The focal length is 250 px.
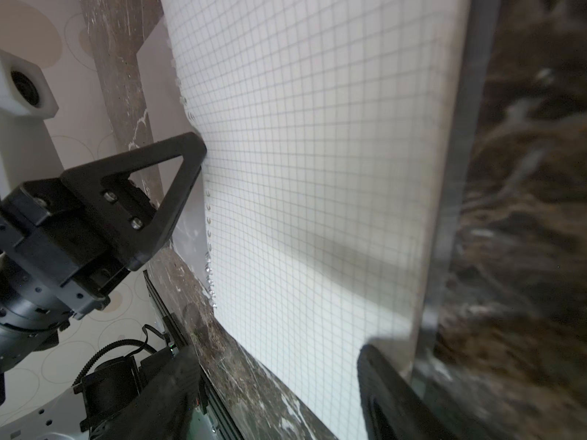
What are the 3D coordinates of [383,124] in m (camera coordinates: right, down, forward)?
(0.026, -0.026, 0.073)

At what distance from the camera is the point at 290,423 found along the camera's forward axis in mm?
177

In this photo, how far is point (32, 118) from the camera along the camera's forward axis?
14.6 centimetres

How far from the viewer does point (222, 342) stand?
0.840 feet

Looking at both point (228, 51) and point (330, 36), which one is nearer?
point (330, 36)

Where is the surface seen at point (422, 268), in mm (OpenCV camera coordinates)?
(38, 13, 77)

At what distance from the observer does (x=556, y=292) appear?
0.057 metres

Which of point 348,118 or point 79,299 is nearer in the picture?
point 348,118

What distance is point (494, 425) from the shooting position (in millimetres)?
74

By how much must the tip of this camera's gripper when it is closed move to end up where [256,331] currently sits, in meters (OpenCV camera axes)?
(-0.021, 0.025, 0.083)

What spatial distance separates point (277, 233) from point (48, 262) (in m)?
0.117

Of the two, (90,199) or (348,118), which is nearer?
(348,118)

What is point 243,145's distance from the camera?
0.126m

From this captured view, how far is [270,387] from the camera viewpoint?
18.9cm

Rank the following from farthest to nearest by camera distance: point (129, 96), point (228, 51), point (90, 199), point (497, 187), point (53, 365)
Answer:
point (53, 365) > point (129, 96) > point (90, 199) > point (228, 51) > point (497, 187)

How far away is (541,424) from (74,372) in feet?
2.858

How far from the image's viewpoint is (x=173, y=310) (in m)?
0.440

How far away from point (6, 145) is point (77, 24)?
1.888 ft

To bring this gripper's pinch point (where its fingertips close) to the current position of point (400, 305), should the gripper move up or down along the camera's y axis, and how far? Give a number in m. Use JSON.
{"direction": "up", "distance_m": 0.023}

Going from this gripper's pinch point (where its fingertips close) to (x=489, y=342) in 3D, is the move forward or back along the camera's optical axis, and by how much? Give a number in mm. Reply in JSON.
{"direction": "back", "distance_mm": 26}

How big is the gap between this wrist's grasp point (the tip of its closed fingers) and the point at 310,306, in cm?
3.2

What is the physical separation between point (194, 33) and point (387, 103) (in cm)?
12.2

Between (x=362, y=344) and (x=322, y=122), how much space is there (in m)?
0.082

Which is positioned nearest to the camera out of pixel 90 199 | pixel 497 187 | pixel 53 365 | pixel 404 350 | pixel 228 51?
pixel 497 187

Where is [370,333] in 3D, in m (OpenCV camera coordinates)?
(0.029, 0.041, 0.097)

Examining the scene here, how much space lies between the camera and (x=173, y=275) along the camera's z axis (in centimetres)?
36.3

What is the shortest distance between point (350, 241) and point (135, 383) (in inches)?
18.29
